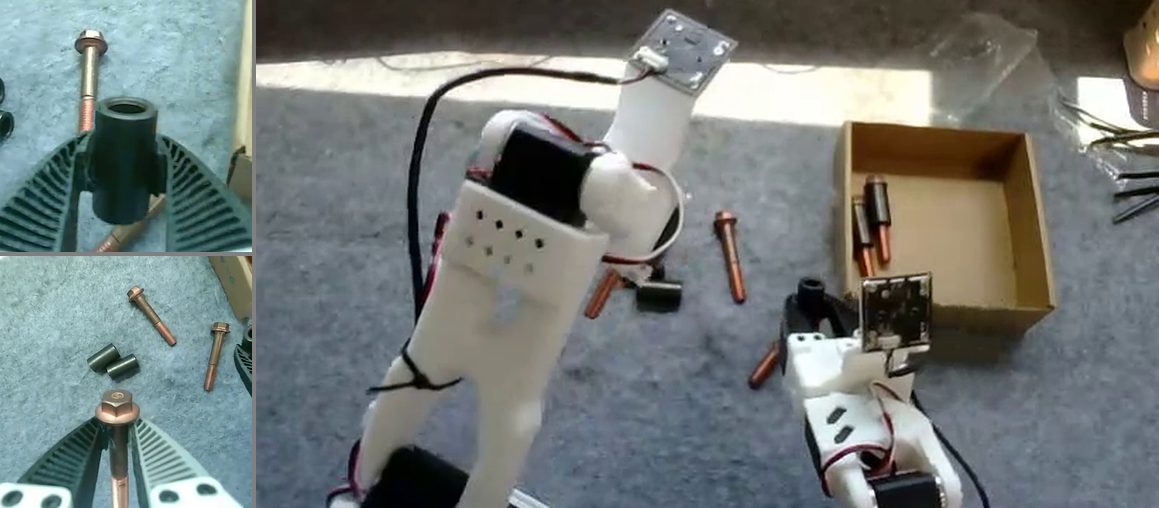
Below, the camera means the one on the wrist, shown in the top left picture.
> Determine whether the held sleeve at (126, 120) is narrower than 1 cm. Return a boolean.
False
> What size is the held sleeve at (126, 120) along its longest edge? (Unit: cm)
3.9 cm.
